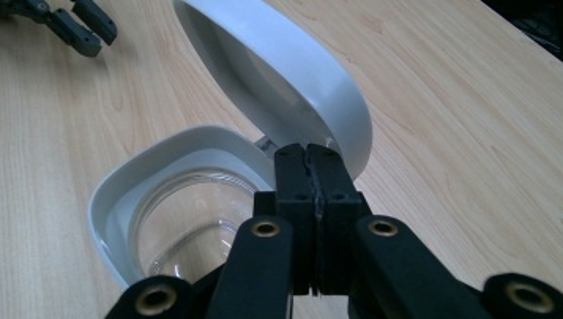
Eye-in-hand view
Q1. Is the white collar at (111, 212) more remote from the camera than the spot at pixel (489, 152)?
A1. No.

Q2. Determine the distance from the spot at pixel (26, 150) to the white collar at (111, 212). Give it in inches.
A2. Approximately 7in.

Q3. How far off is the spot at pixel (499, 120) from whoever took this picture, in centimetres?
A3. Approximately 33cm.

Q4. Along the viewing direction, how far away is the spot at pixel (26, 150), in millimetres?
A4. Approximately 254mm.

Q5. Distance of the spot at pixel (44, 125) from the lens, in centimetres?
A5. Approximately 27cm.

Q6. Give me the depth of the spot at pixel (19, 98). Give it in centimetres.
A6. Approximately 28cm.

